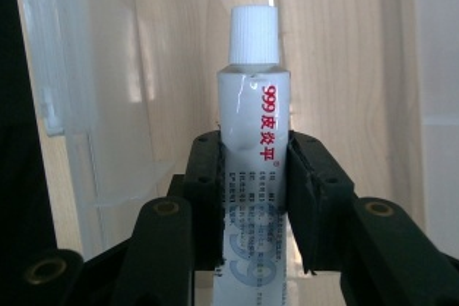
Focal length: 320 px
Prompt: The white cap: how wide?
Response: Just about 1.3cm.

